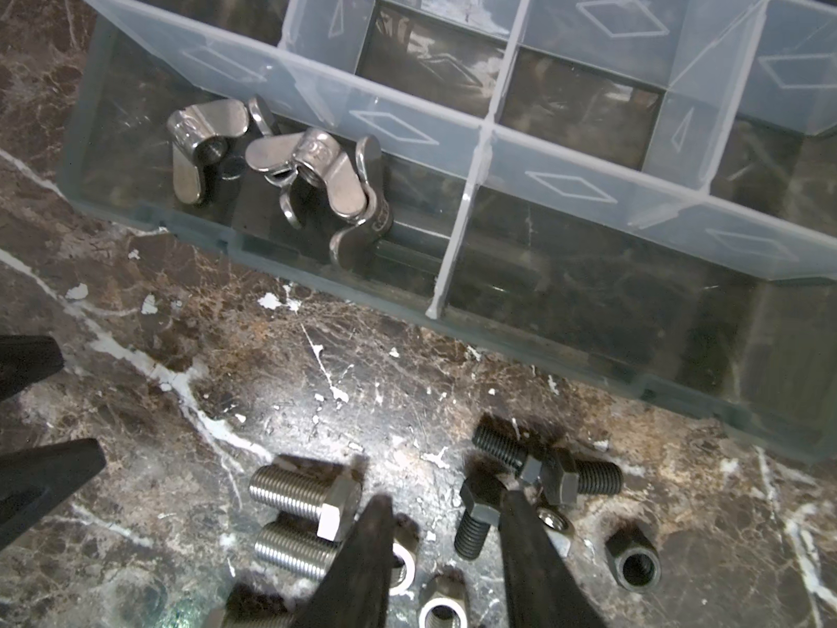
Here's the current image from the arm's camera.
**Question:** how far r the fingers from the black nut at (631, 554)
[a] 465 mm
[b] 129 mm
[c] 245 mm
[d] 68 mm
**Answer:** [b]

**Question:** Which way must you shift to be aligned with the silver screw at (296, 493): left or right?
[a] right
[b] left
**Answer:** [b]

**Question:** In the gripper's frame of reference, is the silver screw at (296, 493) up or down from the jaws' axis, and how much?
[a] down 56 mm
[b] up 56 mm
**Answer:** [a]

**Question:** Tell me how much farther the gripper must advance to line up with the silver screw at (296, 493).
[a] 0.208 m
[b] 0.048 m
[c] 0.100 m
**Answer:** [b]

